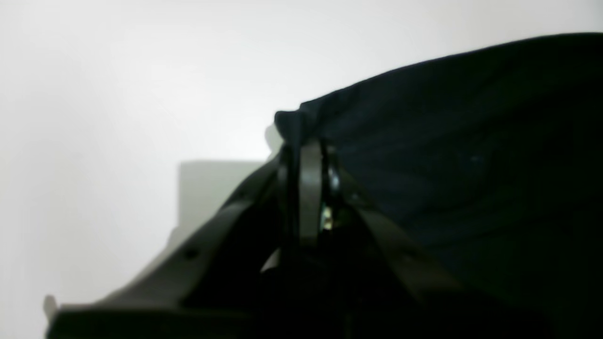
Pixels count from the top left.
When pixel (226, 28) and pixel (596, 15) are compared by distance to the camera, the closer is pixel (226, 28).
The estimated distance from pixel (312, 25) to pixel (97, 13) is 0.095m.
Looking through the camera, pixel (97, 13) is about 0.110m away.
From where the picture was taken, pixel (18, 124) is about 0.109m away.
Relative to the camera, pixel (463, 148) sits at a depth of 0.130m.
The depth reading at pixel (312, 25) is 0.121m.
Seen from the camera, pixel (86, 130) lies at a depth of 0.112m.
